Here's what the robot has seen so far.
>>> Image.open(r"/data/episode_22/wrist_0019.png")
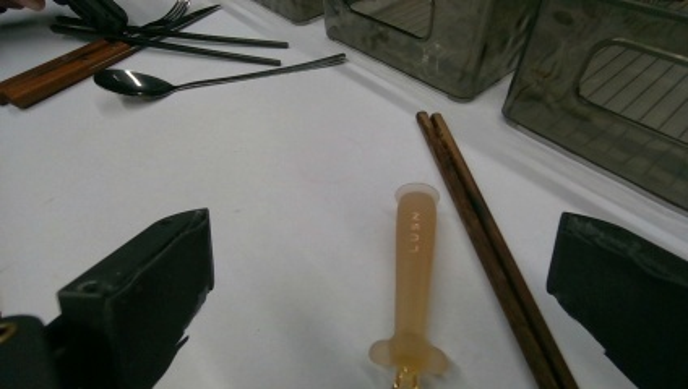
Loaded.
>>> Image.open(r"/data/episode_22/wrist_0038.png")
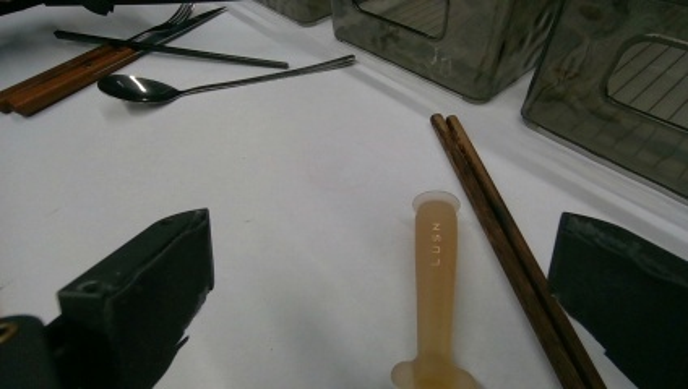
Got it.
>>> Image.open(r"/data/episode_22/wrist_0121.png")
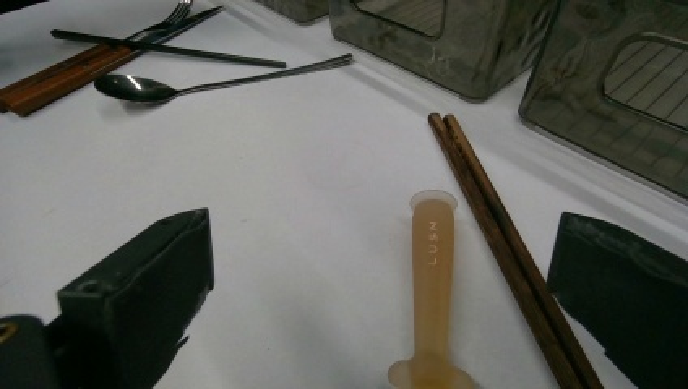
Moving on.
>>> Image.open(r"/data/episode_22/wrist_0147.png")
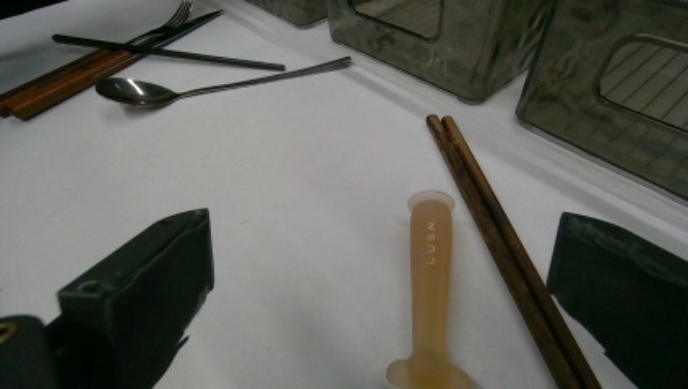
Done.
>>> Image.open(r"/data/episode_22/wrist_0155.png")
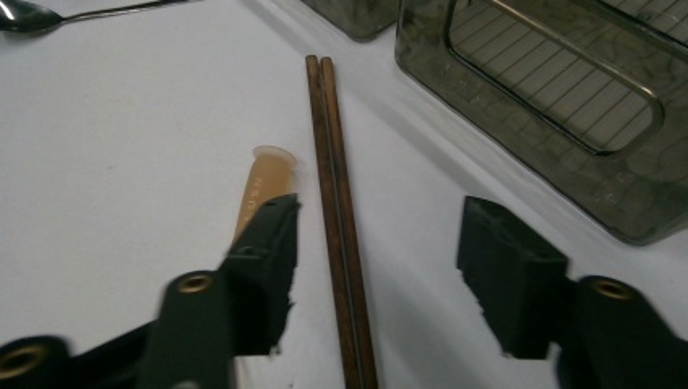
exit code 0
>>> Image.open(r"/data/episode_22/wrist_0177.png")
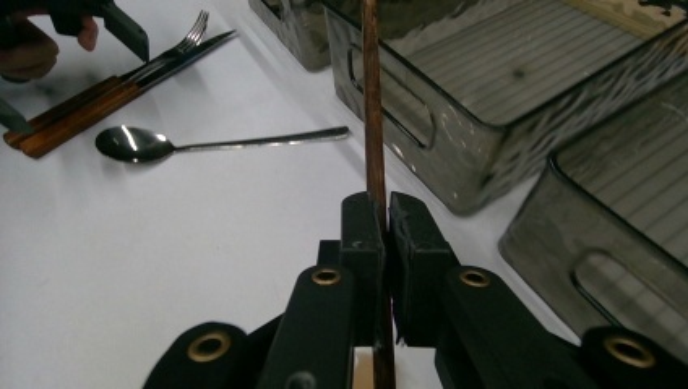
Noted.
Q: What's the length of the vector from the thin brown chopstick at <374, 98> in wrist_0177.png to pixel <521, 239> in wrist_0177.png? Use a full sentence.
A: From the thin brown chopstick at <374, 98> in wrist_0177.png to pixel <521, 239> in wrist_0177.png it is 11.5 cm.
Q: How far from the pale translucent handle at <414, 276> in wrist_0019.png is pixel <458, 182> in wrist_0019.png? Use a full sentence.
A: Between pixel <458, 182> in wrist_0019.png and the pale translucent handle at <414, 276> in wrist_0019.png, the distance is 6.5 cm.
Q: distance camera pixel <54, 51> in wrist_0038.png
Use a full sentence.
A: In camera coordinates, pixel <54, 51> in wrist_0038.png has a depth of 33.8 cm.
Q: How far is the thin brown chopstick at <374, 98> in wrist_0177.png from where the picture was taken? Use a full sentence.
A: The thin brown chopstick at <374, 98> in wrist_0177.png lies at roughly 9.9 cm from the camera.
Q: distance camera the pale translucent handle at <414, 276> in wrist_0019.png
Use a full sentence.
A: From where the picture was taken, the pale translucent handle at <414, 276> in wrist_0019.png is about 14.0 cm away.
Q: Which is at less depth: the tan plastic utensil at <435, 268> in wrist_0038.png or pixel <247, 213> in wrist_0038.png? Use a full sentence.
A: Comparing the tan plastic utensil at <435, 268> in wrist_0038.png and pixel <247, 213> in wrist_0038.png, the smaller distance from the camera belongs to the tan plastic utensil at <435, 268> in wrist_0038.png.
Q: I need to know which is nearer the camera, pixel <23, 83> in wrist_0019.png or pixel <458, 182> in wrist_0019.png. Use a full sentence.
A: Of pixel <23, 83> in wrist_0019.png and pixel <458, 182> in wrist_0019.png, the lower depth value goes to pixel <458, 182> in wrist_0019.png.
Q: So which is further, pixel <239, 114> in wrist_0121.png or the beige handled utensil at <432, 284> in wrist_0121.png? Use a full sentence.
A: Of pixel <239, 114> in wrist_0121.png and the beige handled utensil at <432, 284> in wrist_0121.png, the one with the larger depth is pixel <239, 114> in wrist_0121.png.
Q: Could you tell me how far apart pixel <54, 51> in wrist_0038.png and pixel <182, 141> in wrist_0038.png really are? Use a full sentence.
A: The real-world distance between pixel <54, 51> in wrist_0038.png and pixel <182, 141> in wrist_0038.png is approximately 23.4 cm.
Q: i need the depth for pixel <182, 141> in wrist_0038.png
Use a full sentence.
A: From the look of it, pixel <182, 141> in wrist_0038.png is 22.5 cm from the camera.
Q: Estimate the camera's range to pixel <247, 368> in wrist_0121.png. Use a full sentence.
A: The picture puts pixel <247, 368> in wrist_0121.png at a depth of 13.1 cm.
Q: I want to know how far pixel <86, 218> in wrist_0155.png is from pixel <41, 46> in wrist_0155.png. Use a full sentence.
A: Measured point to point, pixel <86, 218> in wrist_0155.png and pixel <41, 46> in wrist_0155.png are 15.1 cm apart.
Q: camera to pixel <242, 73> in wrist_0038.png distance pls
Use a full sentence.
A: From the lens, pixel <242, 73> in wrist_0038.png is about 27.5 cm away.
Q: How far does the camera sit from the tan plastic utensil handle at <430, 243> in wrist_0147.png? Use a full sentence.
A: In camera coordinates, the tan plastic utensil handle at <430, 243> in wrist_0147.png has a depth of 14.2 cm.
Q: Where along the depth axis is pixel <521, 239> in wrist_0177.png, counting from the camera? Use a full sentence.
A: Pixel <521, 239> in wrist_0177.png has a depth from the camera of 17.0 cm.
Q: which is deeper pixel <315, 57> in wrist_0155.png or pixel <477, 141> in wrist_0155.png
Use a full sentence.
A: Given pixel <315, 57> in wrist_0155.png and pixel <477, 141> in wrist_0155.png, the farther one from the lens is pixel <315, 57> in wrist_0155.png.
